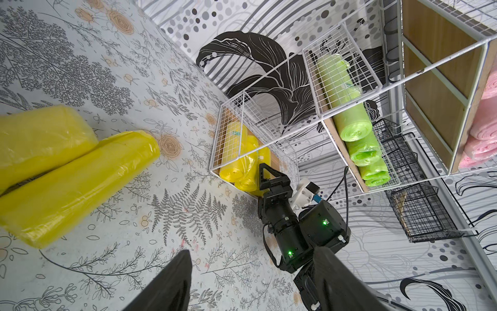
After a horizontal flip of the picture, would the yellow roll seen at <47, 136> sit further to the left or right than the light green roll seen at <361, 148>?
A. left
B. right
Answer: B.
Once the picture is given a quarter turn to the left, is the yellow roll seen at <47, 136> positioned higher or lower than the light green roll seen at <361, 148>?
A. higher
B. lower
Answer: B.
